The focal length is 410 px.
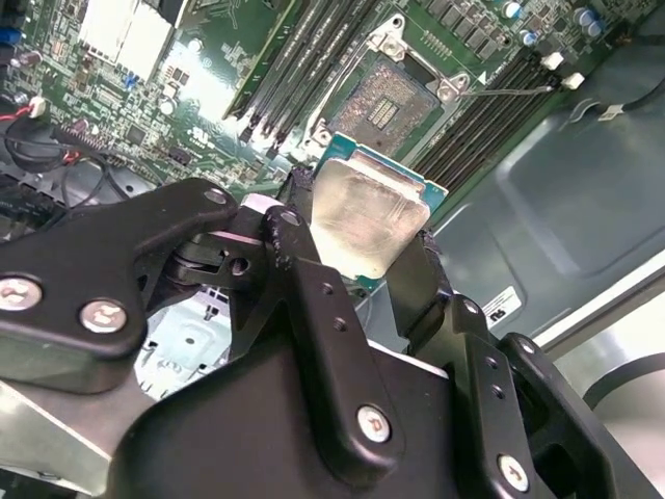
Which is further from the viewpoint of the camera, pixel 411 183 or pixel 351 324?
pixel 411 183

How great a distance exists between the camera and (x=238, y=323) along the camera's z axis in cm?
10.6

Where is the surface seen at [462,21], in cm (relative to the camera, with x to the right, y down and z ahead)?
(7.7, -13.2, 23.9)

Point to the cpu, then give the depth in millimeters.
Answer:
(369,213), 144 millimeters

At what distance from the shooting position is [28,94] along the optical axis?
273 mm

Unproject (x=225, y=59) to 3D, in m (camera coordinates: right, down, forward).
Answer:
(-0.066, -0.119, 0.259)

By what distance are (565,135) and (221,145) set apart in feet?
0.749

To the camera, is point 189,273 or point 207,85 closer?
point 189,273

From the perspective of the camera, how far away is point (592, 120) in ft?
0.804

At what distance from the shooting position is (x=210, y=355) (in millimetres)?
298

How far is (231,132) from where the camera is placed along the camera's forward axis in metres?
0.286

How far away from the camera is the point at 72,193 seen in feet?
1.005

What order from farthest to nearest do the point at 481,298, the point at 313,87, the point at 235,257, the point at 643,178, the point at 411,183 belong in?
1. the point at 313,87
2. the point at 481,298
3. the point at 643,178
4. the point at 411,183
5. the point at 235,257

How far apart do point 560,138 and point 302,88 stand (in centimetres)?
16.8

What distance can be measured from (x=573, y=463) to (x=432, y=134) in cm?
23.2

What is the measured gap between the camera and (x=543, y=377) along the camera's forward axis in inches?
3.98

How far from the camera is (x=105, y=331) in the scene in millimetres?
58

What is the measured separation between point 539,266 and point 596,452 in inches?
5.98
